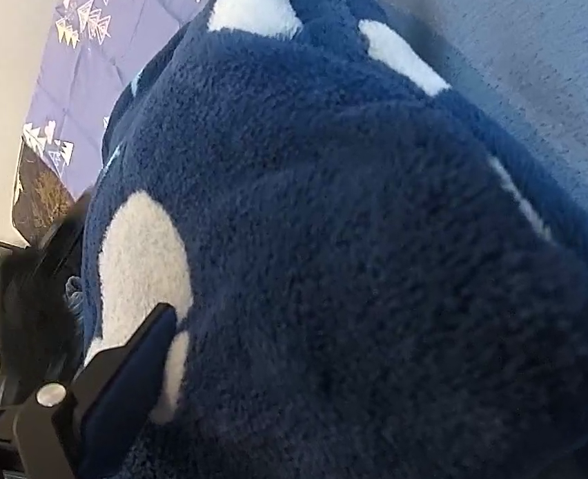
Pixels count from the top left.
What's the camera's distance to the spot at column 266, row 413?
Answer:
roughly 94 mm
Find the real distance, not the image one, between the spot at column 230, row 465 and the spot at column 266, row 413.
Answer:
roughly 20 mm
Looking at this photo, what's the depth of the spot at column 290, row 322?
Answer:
roughly 93 mm
